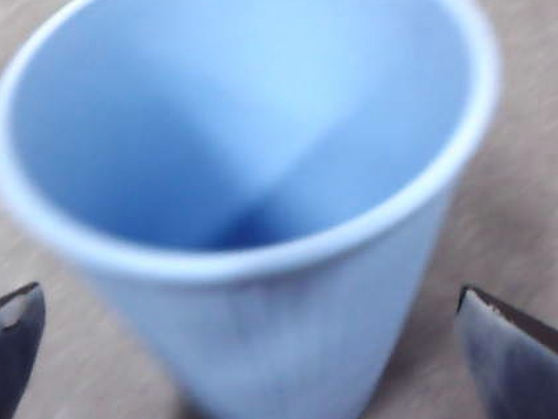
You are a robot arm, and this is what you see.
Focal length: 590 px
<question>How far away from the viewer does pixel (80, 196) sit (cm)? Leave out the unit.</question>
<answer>11.7</answer>
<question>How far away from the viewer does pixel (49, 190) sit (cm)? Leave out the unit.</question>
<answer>10.1</answer>
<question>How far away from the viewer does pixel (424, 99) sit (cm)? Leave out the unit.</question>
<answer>10.4</answer>
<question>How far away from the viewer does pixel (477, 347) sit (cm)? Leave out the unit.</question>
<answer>12.6</answer>
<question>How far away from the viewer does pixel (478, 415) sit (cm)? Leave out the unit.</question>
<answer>16.7</answer>
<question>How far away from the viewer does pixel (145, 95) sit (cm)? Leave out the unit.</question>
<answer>13.2</answer>
